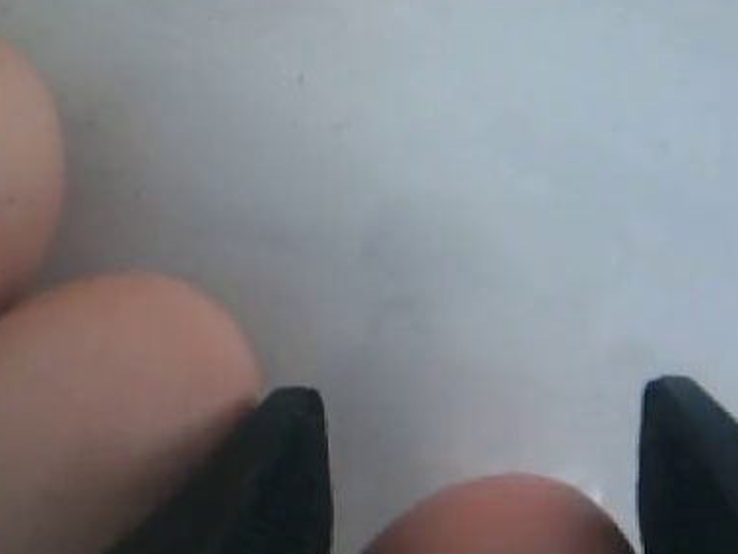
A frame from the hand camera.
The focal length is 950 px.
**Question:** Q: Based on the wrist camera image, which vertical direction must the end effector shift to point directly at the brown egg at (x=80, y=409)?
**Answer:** That's a move up.

